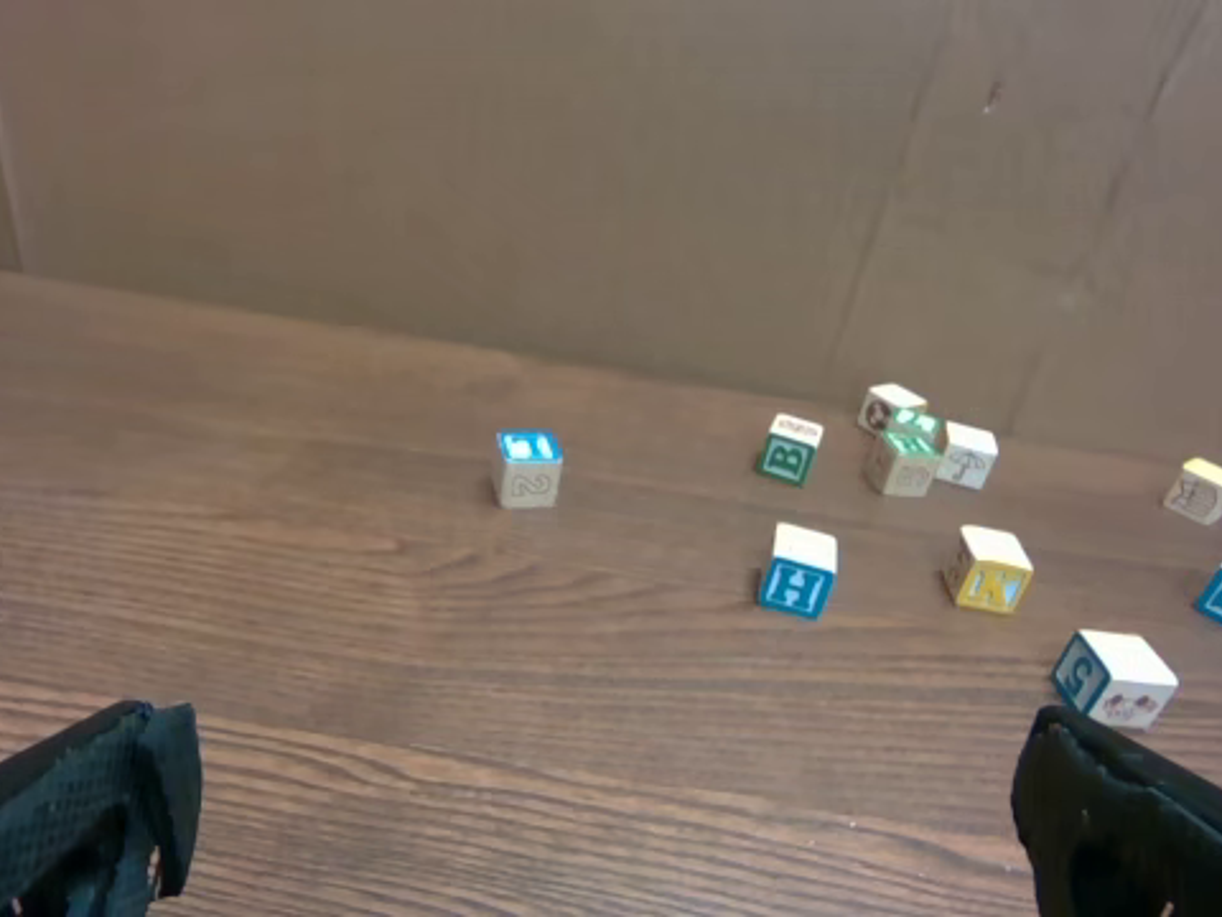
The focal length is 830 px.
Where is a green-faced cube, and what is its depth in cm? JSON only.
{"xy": [795, 434], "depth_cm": 50.1}
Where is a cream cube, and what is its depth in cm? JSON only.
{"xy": [1202, 492], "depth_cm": 54.0}
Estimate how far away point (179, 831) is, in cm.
9.9
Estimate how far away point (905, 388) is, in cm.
62.3
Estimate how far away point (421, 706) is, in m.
0.316
